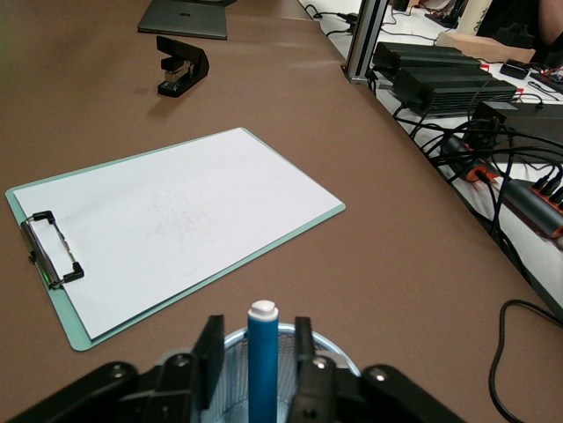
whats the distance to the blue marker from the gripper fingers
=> 1.1 centimetres
